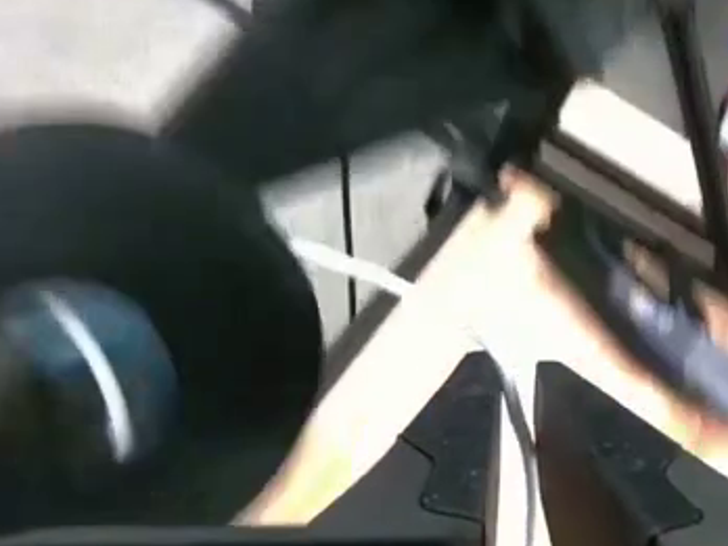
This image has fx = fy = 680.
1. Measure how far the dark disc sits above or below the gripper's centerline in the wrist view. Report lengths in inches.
1.4 in up in the wrist view.
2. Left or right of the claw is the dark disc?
left
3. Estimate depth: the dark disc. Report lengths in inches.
About 3.2 in.
